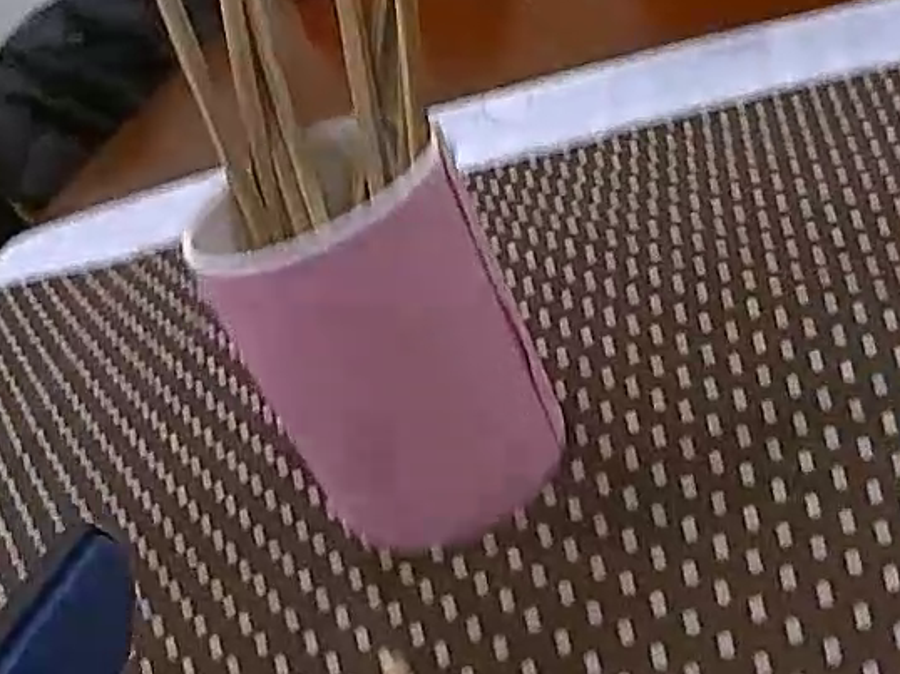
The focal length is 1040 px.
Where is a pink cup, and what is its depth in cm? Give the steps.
Location: (390, 362)
Edge pixels: (265, 402), (508, 294)
Apparent size = sqrt((508 - 265)^2 + (402 - 294)^2) = 266 px
True size ≈ 7.6 cm
Depth = focal length * true size / apparent size = 1040 * 7.6 / 266 = 29.7 cm
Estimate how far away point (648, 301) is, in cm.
37.0
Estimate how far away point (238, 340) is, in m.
0.278
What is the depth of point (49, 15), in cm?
92.3
